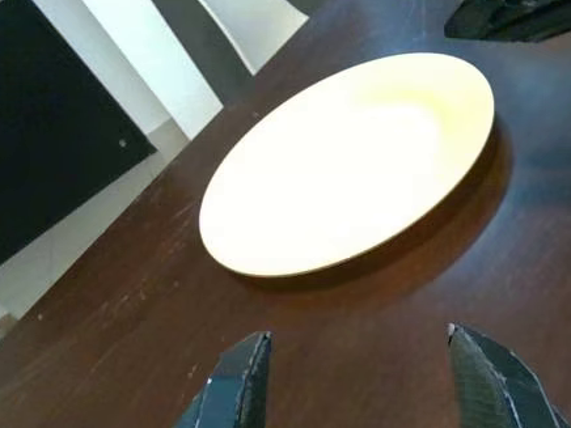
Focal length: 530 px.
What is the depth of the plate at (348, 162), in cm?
33.8
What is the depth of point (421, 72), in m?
0.378
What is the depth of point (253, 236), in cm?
35.6
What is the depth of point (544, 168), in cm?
27.6
